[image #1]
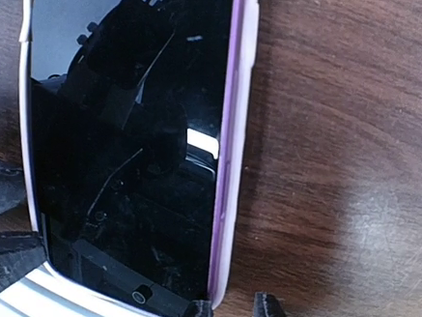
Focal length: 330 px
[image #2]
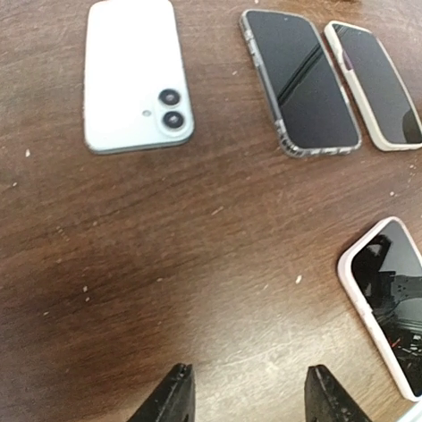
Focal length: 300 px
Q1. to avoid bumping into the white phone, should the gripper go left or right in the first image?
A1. right

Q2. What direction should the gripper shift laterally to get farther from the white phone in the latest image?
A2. left

